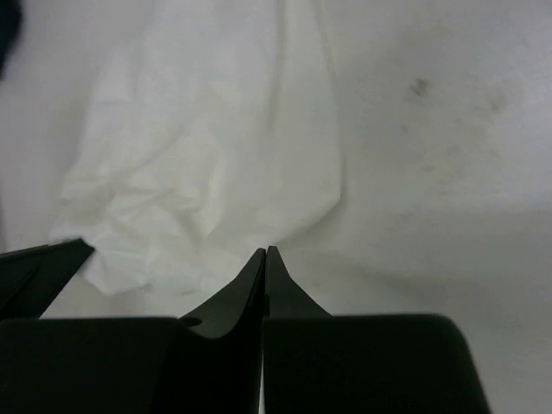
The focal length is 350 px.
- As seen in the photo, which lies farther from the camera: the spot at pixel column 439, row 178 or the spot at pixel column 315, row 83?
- The spot at pixel column 315, row 83.
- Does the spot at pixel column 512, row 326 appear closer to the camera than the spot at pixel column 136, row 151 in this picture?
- Yep.
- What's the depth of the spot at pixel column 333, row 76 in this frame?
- 17.1 centimeters.
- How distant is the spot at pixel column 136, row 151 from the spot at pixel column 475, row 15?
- 23.6 centimeters.
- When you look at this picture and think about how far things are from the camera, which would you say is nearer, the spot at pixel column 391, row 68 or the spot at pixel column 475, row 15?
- The spot at pixel column 475, row 15.
